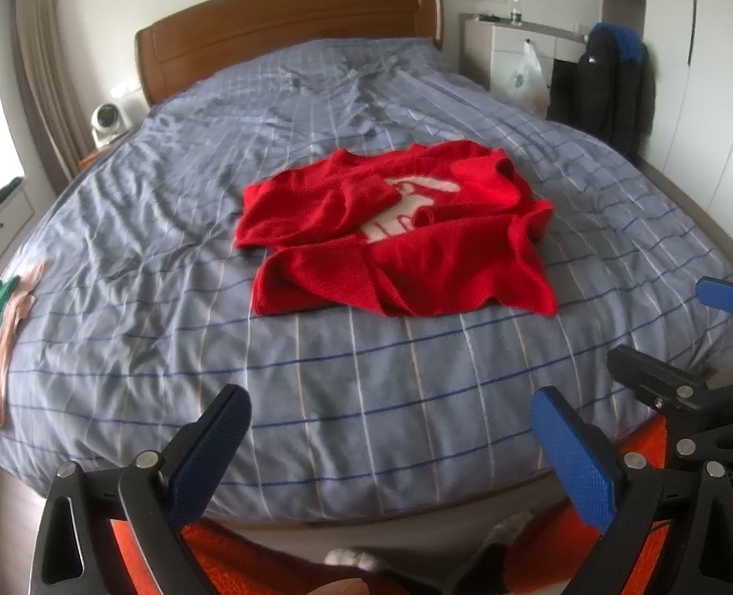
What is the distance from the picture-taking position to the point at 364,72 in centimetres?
117.2

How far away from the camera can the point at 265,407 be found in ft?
0.866

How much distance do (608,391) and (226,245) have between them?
473 mm

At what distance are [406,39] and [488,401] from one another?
6.080ft

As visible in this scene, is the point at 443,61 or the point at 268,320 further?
the point at 443,61

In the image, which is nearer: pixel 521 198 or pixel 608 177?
pixel 521 198

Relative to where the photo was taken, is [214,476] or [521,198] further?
[521,198]

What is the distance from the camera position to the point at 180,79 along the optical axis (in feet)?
4.693

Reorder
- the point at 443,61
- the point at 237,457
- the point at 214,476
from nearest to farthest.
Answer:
the point at 214,476, the point at 237,457, the point at 443,61

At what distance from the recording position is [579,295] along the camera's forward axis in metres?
0.302

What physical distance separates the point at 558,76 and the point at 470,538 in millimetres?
2171

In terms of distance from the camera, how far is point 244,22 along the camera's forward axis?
128.8cm

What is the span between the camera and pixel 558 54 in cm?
127.9

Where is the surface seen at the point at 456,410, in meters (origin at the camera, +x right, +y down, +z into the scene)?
(0.074, 0.094, 0.258)

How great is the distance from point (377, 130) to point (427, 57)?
43.00 inches

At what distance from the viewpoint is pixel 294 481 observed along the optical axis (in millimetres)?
242

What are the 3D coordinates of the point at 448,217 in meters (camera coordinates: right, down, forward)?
(0.091, -0.090, 0.361)

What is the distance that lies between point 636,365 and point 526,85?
1.866 meters

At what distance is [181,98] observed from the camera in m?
1.305

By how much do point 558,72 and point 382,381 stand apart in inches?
81.12

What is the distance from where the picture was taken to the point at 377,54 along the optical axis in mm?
1297

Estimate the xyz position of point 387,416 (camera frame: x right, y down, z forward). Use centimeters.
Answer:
(1.6, 9.7, 25.8)

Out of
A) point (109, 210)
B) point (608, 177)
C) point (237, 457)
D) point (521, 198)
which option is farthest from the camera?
point (109, 210)
